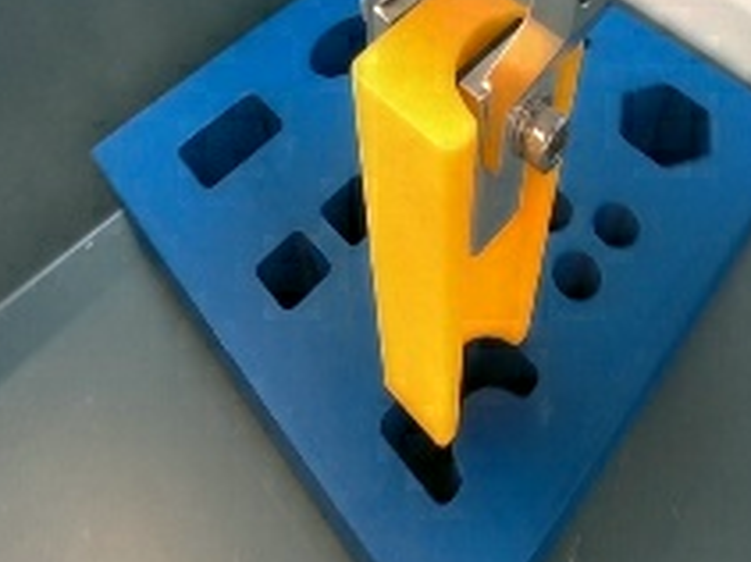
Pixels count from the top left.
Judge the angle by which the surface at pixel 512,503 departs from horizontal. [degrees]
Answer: 0 degrees
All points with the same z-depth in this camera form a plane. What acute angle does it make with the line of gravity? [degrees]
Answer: 52 degrees
